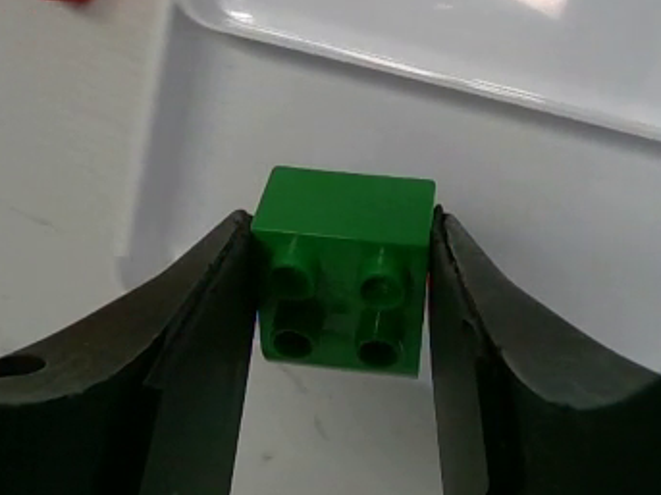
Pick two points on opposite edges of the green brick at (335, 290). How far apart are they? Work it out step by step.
Real size: about 3.6 cm
Edge pixels: (329, 365), (347, 173)
Size in pixels = sqrt((347 - 329)^2 + (365 - 173)^2) = 193 px
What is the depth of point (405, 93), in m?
0.271
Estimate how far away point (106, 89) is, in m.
0.283
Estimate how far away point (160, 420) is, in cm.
7.5
